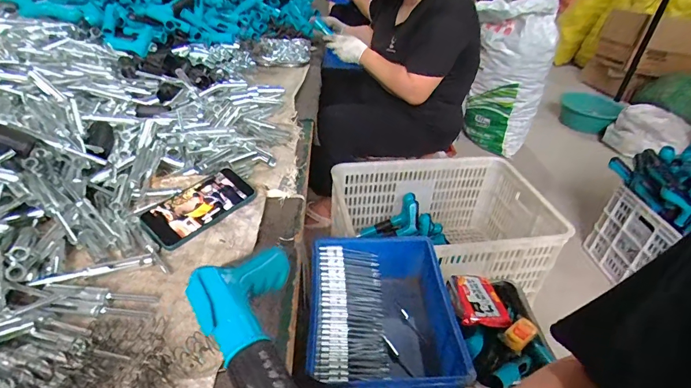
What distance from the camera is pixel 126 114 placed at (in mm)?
751

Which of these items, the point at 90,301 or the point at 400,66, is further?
the point at 400,66

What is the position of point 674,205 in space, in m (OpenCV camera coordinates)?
(0.926, 0.033, 1.064)

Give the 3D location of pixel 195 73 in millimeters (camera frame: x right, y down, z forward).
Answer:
(-347, -279, 874)

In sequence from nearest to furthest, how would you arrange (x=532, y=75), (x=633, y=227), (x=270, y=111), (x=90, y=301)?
(x=90, y=301), (x=270, y=111), (x=633, y=227), (x=532, y=75)

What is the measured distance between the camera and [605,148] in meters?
2.041

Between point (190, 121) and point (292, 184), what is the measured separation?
25.9 cm

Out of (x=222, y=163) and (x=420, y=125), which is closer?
(x=222, y=163)

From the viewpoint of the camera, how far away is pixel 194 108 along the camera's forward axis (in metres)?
0.773

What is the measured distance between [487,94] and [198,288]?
182.5 centimetres

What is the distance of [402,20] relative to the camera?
1.253m

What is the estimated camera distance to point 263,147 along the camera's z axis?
74.7 cm

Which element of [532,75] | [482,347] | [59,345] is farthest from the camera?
[532,75]

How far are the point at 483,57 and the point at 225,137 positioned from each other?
1376 mm

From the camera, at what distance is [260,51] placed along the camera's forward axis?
3.780 feet

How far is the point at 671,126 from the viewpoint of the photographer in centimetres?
207.6

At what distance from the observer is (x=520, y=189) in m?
1.211

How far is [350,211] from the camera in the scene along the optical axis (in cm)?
131.2

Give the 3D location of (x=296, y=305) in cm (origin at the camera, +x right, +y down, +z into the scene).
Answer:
(-6.0, 13.8, 46.8)

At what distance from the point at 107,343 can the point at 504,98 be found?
6.061 feet

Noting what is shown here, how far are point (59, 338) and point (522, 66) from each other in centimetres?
179.4

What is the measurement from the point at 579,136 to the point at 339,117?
5.161 feet

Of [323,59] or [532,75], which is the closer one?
[323,59]
